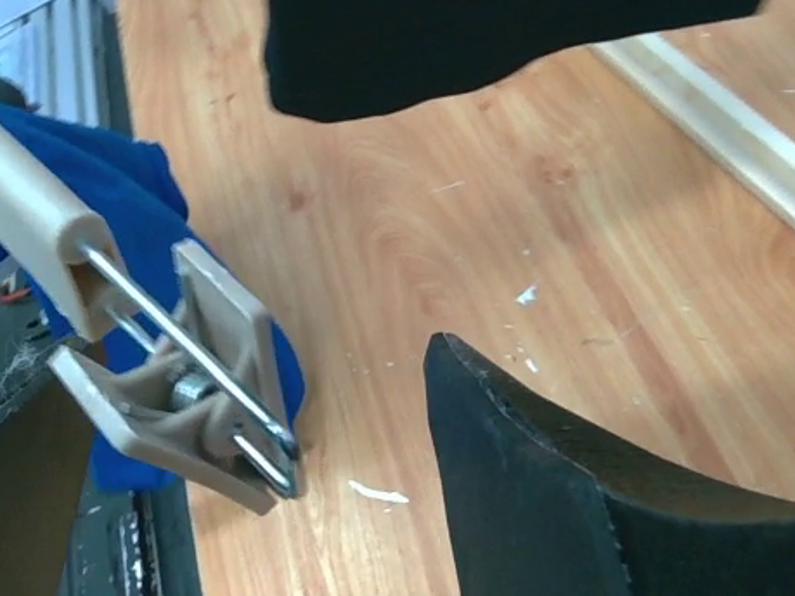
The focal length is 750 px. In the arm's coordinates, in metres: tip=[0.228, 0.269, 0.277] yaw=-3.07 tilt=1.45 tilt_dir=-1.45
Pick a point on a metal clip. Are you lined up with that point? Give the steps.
Metal clip: pixel (186, 413)
Where the gripper would land if lowered vertically: (479, 572)
Error right in the image: about 0.003 m
Error up in the image: about -0.026 m (measured in the arm's xy plane; from this camera angle, the point appears above the landing spot)
Image right, in the arm's axes = (cos(yaw), sin(yaw)) = (cos(-3.07), sin(-3.07)) = (-0.997, -0.072)
Image up, in the arm's axes = (-sin(yaw), cos(yaw)) = (0.072, -0.997)
Move = error right * image right + error up * image up = 0.003 * (-0.997, -0.072) + (-0.026) * (0.072, -0.997) = (-0.005, 0.026) m
Goal = tip + move = (0.228, 0.269) + (-0.005, 0.026) = (0.223, 0.295) m
Distance to move = sqrt((-0.005)^2 + 0.026^2) = 0.026 m
Lined up (within 0.02 m)? 0.026 >= 0.02, so no
